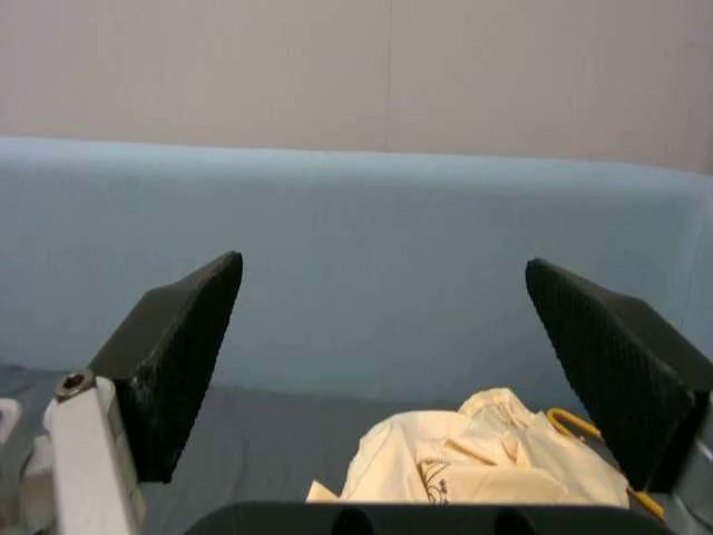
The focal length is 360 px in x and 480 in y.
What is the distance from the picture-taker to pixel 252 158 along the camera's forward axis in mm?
663

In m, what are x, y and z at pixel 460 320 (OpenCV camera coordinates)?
(0.204, 0.073, 0.682)

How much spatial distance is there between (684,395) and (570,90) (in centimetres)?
82.6

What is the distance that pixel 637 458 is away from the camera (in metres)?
0.084

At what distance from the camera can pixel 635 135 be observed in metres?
0.757

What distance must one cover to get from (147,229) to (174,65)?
27.7 centimetres

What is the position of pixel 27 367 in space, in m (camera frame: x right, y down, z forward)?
(-0.637, 0.145, 0.703)

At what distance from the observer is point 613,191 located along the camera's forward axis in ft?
2.122

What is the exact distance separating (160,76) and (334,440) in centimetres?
65.4

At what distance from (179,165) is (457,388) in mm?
609

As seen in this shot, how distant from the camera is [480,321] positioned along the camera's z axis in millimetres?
682

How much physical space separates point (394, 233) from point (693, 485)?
1.926ft

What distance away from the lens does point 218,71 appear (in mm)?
748

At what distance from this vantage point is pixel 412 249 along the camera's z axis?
0.660 m

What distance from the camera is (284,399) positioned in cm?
66.9

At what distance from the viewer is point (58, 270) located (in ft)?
2.203

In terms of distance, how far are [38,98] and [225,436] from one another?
694mm

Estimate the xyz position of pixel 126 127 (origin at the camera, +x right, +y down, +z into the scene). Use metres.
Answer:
(-0.490, -0.229, 0.778)
